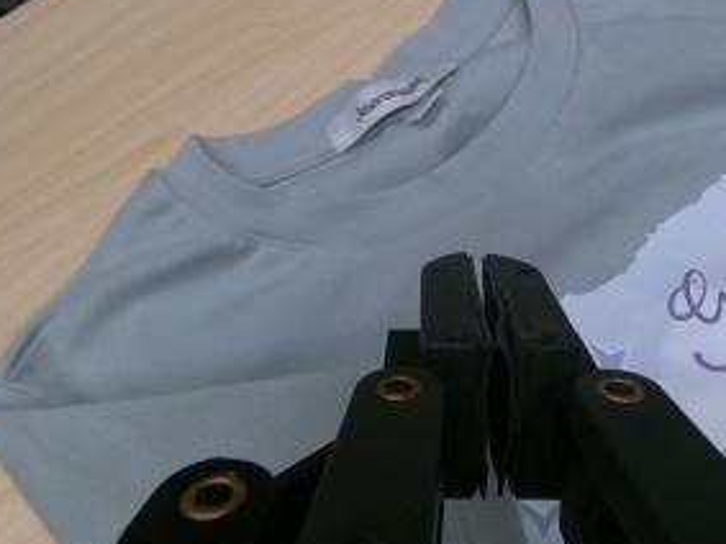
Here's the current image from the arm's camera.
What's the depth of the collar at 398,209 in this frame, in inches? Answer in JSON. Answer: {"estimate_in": 7.6}
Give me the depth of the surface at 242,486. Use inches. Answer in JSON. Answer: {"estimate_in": 2.5}
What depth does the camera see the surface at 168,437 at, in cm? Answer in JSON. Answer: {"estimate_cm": 18.3}
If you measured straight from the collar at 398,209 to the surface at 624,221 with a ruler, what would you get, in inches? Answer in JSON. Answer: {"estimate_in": 3.0}
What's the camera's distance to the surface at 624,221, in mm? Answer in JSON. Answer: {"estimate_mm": 177}
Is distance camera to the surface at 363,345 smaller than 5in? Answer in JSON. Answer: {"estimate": false}
